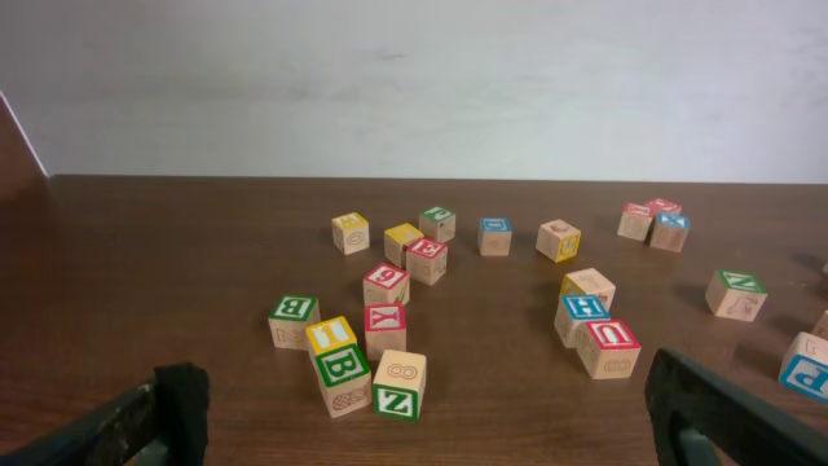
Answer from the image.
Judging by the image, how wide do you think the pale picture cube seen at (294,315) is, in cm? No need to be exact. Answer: 3 centimetres
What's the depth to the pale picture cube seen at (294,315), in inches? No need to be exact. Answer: 13 inches
